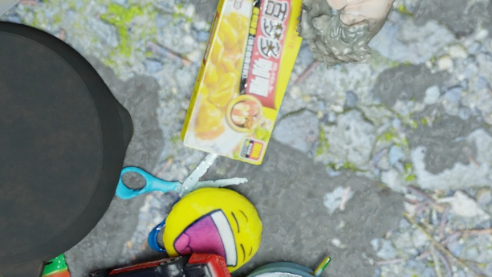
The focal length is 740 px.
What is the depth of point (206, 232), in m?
0.667
